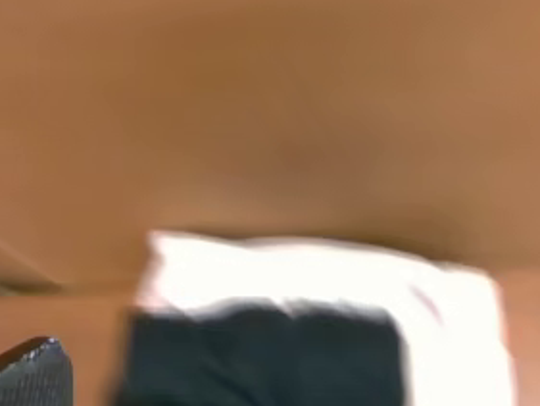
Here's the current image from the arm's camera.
Q: How far away from the viewer does the spot at pixel column 239, row 187 sit? Reply in plain English.
A: 17.9 inches, roughly.
Q: If I drew a straight line from the spot at pixel column 308, row 85 to the spot at pixel column 187, row 116, how long would it be? Reply in plain English.
A: Looks like 3.1 inches.
Q: How long would a straight line from the spot at pixel column 431, row 231 to the spot at pixel column 392, row 116 be? Reply in plain English.
A: I get 6.4 inches.
Q: What is the distance between the camera and the spot at pixel column 218, row 341? Reply in plain English.
A: Estimated at 17.0 inches.
Q: how far between the spot at pixel column 218, row 341 and the spot at pixel column 416, row 141
Reply in plain English.
A: That's roughly 7.3 inches.
Q: The spot at pixel column 308, row 85 is how far from the camera? Reply in plain English.
A: About 13.8 inches.
Q: How much extra depth does the spot at pixel column 431, row 231 have over the spot at pixel column 392, row 116? Reply in plain English.
A: My estimate is 5.2 inches.
Q: Give the depth of the spot at pixel column 187, row 116 relative to the camera. Reply in plain English.
A: Roughly 15.1 inches from the viewpoint.
